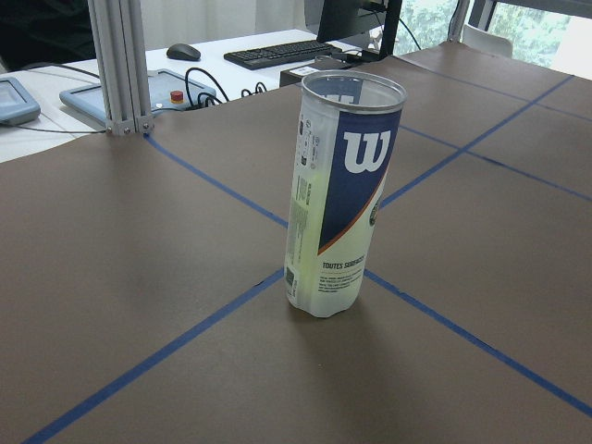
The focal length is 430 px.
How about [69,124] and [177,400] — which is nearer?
[177,400]

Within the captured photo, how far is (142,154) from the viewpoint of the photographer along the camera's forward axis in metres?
0.56

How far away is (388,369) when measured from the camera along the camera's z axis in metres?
0.36

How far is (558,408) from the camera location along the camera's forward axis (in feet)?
1.15

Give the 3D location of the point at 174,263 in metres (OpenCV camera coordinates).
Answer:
(-0.123, 0.040, 0.434)

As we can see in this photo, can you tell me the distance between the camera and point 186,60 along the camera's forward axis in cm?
100.2

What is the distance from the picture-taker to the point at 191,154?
569mm

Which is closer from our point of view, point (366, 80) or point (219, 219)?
point (366, 80)

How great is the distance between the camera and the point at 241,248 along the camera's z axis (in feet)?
1.49

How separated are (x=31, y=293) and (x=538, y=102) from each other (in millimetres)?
815

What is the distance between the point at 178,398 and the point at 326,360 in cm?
12.4

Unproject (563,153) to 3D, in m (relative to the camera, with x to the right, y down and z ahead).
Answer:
(0.400, -0.106, 0.638)

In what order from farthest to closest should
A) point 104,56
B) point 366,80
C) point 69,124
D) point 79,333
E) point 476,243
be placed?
point 69,124 → point 104,56 → point 476,243 → point 79,333 → point 366,80

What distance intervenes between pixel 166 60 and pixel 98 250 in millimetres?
680

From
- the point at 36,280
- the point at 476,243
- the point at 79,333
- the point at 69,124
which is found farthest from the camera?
the point at 69,124

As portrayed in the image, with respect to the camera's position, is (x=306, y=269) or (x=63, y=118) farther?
(x=63, y=118)

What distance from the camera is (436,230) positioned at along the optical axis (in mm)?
494

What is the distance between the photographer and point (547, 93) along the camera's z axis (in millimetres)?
786

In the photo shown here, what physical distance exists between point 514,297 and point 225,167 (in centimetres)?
36.5

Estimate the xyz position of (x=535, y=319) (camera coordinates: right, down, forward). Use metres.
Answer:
(0.231, 0.092, 0.413)

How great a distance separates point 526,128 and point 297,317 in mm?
525

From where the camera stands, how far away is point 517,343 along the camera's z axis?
1.287ft

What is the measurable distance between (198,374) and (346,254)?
156 mm
